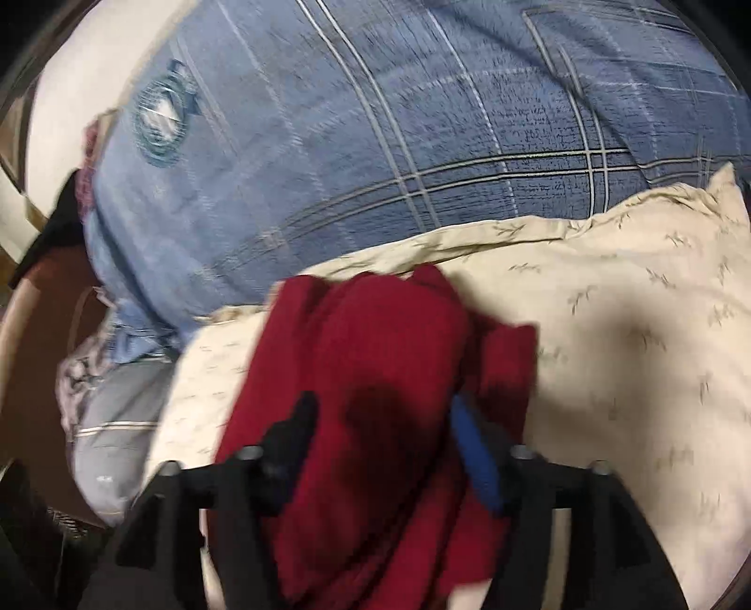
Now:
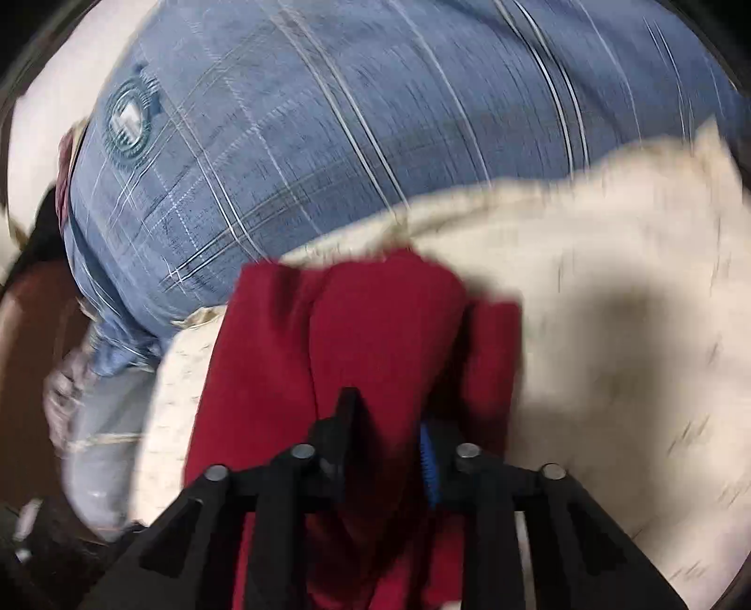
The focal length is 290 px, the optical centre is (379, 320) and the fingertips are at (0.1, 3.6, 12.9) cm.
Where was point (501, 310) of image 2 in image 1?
[518, 335]
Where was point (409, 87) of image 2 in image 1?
[451, 120]
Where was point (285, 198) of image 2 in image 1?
[323, 212]
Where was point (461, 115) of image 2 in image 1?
[497, 153]
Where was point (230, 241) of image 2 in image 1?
[263, 247]
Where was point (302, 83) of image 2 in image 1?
[346, 102]
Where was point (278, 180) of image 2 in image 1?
[316, 195]
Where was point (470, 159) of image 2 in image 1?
[502, 196]
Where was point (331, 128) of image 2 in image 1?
[372, 151]
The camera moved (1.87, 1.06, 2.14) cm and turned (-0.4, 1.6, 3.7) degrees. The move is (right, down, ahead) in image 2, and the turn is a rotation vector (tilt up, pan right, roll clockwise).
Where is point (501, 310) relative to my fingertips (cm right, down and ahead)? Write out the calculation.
Same point in image 1: (518, 335)
Lens distortion: too large to triangulate
Estimated depth ≈ 14.6 cm
Right of the camera ≈ 6.5 cm
Down from the camera ≈ -0.5 cm
From the fingertips = (right, down, depth) − fingertips = (6.5, -0.5, 14.6) − (0.1, 3.6, 12.9) = (6.4, -4.1, 1.7) cm
If I closed now, would that point be between the fingertips? no
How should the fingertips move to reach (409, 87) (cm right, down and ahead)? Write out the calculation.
Same point in image 1: (451, 120)
Lens distortion: too large to triangulate
Estimated depth ≈ 16.6 cm
Right of the camera ≈ 2.3 cm
Down from the camera ≈ -17.6 cm
From the fingertips = (right, down, depth) − fingertips = (2.3, -17.6, 16.6) − (0.1, 3.6, 12.9) = (2.2, -21.2, 3.7) cm
If I closed now, would that point be between the fingertips? no
